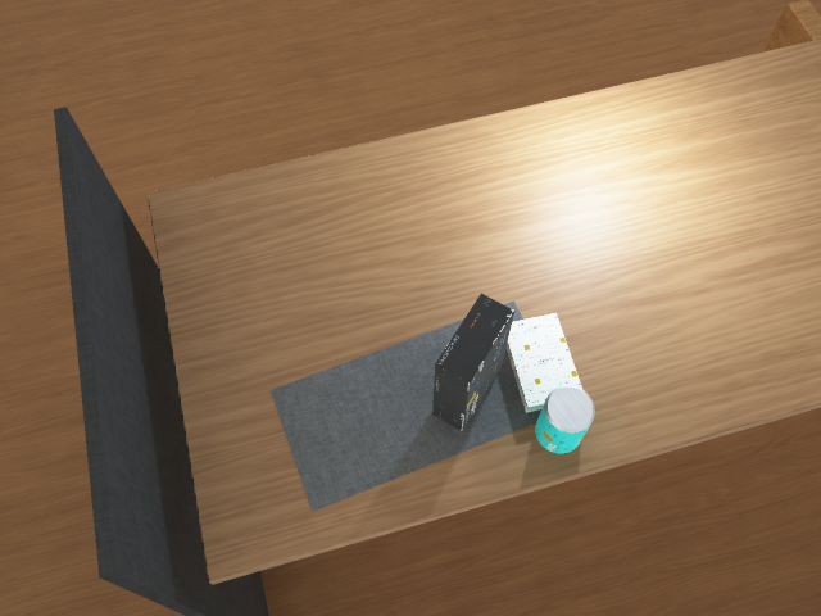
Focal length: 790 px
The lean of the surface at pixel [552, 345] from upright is 90 deg.
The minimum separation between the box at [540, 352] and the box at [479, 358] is 1.8 centimeters.
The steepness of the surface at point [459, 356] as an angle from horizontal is 0 deg.
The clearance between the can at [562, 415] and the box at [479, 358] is 9.4 centimeters.
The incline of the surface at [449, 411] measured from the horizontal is 90 deg.
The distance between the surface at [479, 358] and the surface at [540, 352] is 23.5 centimeters.
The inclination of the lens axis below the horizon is 62 deg.
